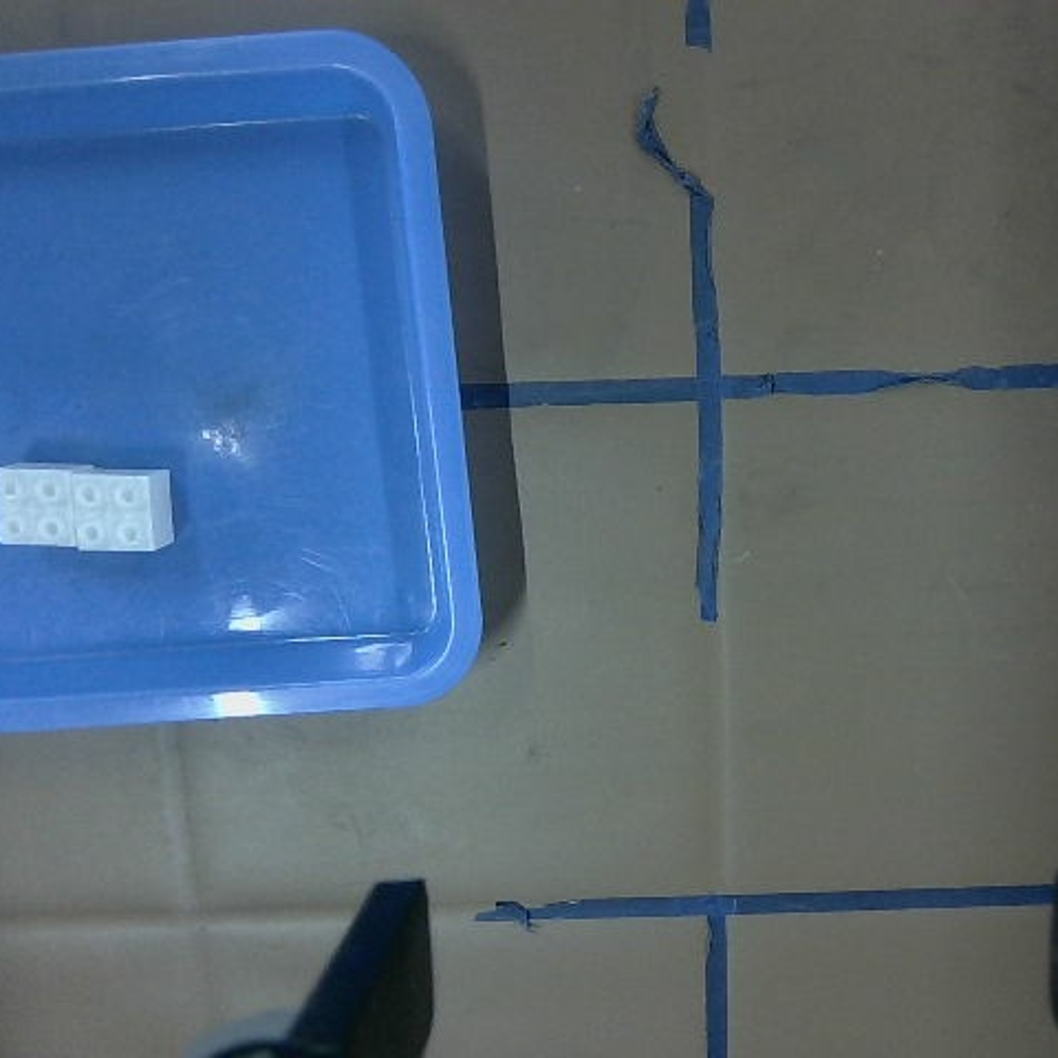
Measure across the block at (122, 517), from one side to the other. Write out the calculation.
Real size ≈ 3.3 cm
Opposite edges: (122, 470), (122, 549)
Size in pixels = 549 − 470 = 79 px
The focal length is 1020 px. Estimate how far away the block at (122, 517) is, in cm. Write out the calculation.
Depth = focal length × real size / size in pixels = 1020 × 3.3 / 79 = 42.6 cm
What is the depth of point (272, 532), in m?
0.439
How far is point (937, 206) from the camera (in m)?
0.416
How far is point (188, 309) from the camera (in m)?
0.422
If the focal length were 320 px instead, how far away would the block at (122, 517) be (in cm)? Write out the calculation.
Depth = focal length × real size / size in pixels = 320 × 3.3 / 79 = 13.4 cm
